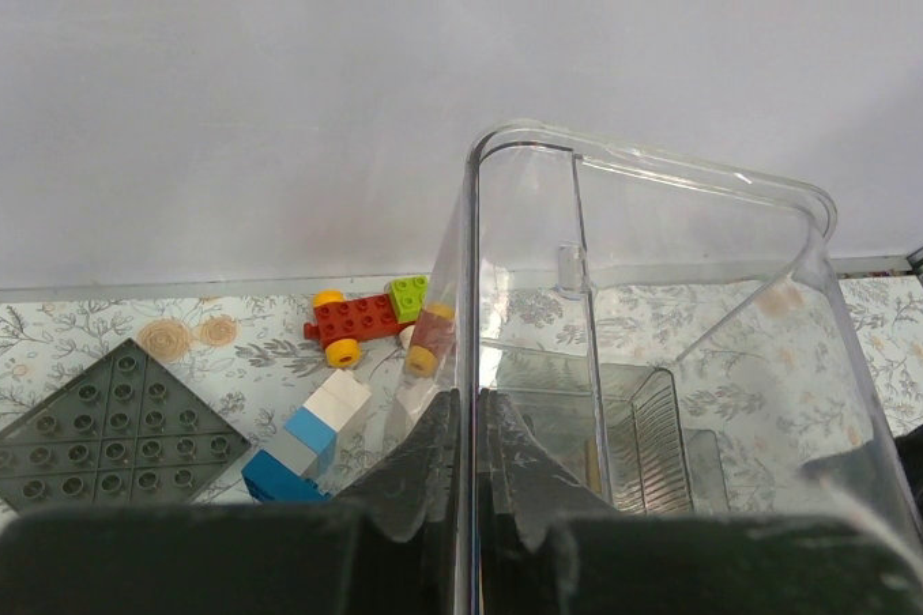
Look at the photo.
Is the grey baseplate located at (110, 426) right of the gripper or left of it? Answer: left
